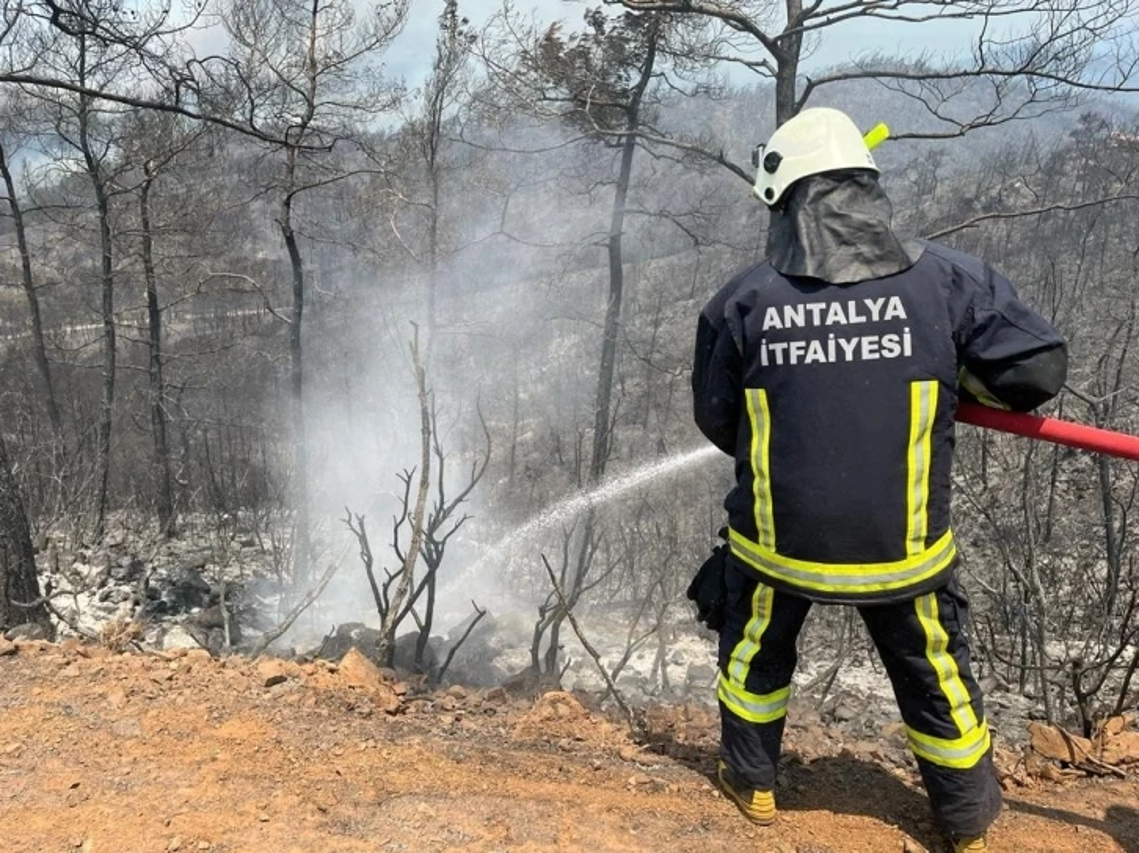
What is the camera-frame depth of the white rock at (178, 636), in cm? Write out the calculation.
Edge pixels: (161, 647), (200, 646)
Actual size across the view ≈ 38.9 cm
Apparent size = sqrt((200 - 161)^2 + (647 - 646)^2) = 39 px
Focal length ≈ 790 px
Depth = focal length * actual size / apparent size = 790 * 38.9 / 39 = 788.0 cm
